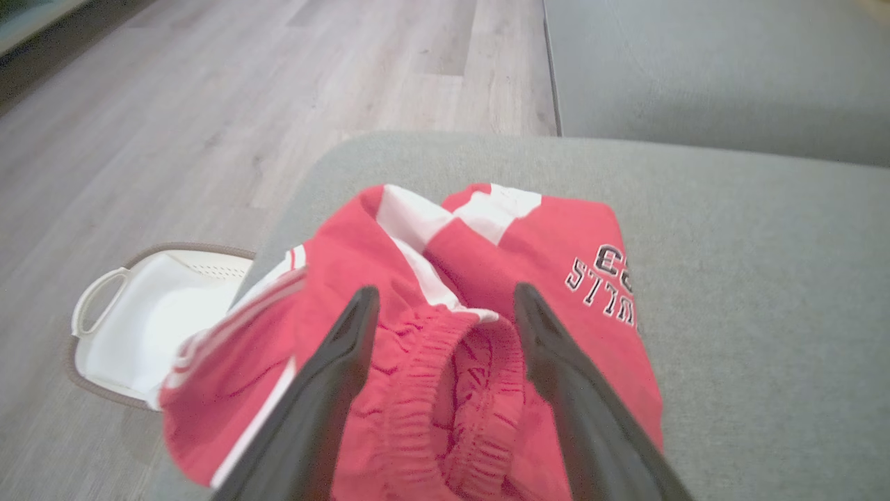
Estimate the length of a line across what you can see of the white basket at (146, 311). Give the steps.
Physical size ≈ 23.9 cm
Edge pixels: (88, 389), (198, 244)
Apparent size = sqrt((198 - 88)^2 + (389 - 244)^2) = 182 px
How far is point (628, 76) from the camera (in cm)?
49.9
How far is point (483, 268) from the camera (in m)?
0.161
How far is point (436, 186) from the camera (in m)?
0.296
